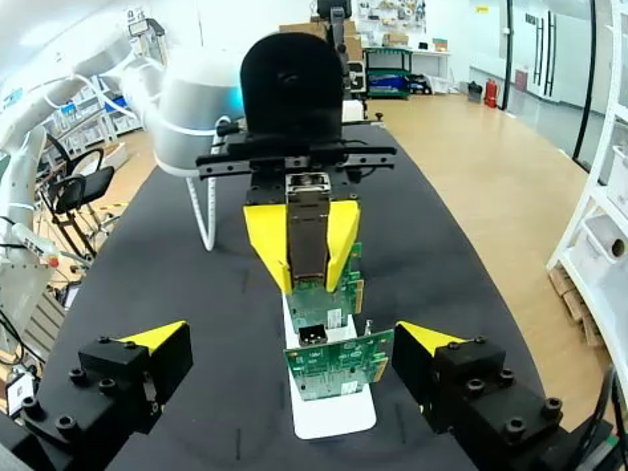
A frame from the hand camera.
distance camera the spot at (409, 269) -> 36.9 centimetres
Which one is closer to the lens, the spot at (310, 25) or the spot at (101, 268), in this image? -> The spot at (101, 268)
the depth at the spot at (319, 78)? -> 14.7 centimetres
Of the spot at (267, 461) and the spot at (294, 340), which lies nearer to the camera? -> The spot at (267, 461)
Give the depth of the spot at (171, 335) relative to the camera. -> 8.5 centimetres
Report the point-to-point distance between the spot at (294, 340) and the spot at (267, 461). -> 14.1 centimetres
